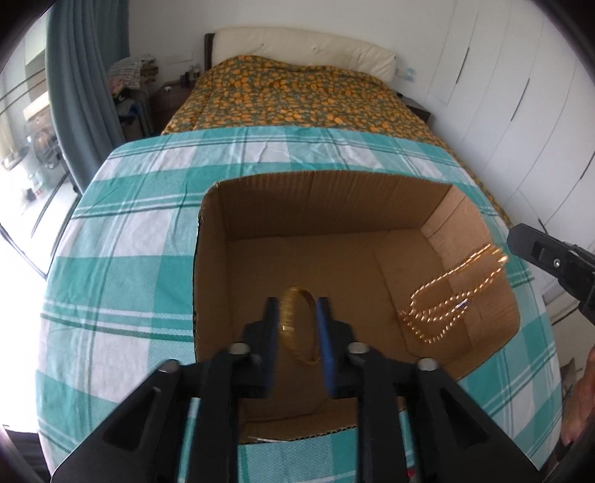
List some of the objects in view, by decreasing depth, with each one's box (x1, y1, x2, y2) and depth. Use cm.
brown wooden nightstand: [396, 93, 431, 124], 179.5 cm
brown wooden nightstand: [150, 82, 194, 133], 151.6 cm
bed with cream headboard: [163, 27, 450, 152], 133.0 cm
orange floral bedspread: [163, 56, 453, 154], 130.2 cm
brown cardboard box: [194, 171, 520, 441], 27.9 cm
gold bead necklace: [398, 243, 508, 344], 23.2 cm

